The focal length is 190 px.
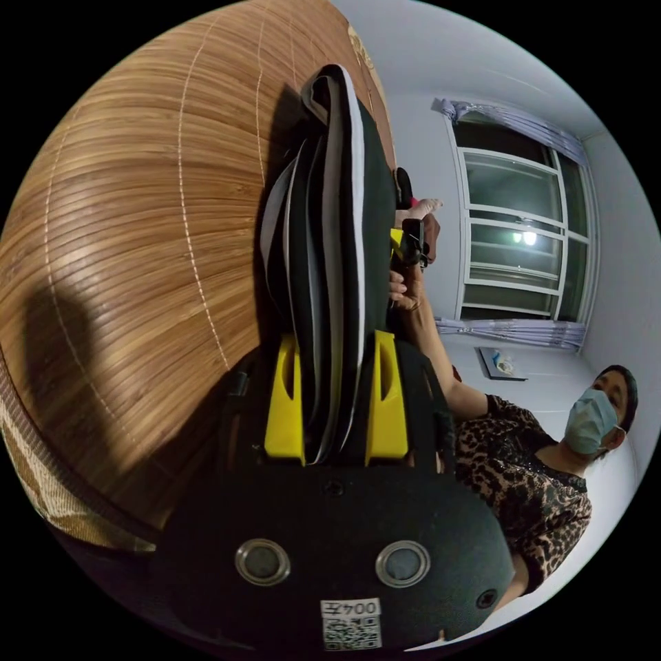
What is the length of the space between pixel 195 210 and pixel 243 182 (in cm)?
4.9

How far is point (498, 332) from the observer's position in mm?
2017

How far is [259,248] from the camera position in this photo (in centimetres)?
13.8

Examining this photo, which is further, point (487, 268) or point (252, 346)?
point (487, 268)

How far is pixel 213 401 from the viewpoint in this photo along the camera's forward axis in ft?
0.36

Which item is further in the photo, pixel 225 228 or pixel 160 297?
pixel 225 228

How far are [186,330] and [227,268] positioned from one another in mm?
49

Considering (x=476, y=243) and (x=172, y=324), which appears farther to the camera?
(x=476, y=243)

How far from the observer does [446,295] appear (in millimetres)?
2284

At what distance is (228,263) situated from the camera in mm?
113

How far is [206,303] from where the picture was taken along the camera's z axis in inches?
4.02

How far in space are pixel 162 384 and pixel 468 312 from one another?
120.74 inches

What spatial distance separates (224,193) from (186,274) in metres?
0.06

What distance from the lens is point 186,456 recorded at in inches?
3.42

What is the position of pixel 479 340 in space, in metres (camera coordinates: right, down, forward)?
(2.045, 0.042, 2.241)

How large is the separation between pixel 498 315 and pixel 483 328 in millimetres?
440

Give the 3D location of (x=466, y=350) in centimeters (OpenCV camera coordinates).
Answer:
(181.4, 17.1, 225.6)

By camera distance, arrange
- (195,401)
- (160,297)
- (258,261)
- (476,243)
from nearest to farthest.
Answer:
(160,297) < (195,401) < (258,261) < (476,243)

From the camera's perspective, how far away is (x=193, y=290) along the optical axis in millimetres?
92

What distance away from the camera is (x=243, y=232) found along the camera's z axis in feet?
0.39

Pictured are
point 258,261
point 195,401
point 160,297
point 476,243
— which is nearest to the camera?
point 160,297

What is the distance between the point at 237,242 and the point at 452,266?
2650 millimetres

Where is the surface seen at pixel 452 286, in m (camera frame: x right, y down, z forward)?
(1.558, -0.667, 2.197)
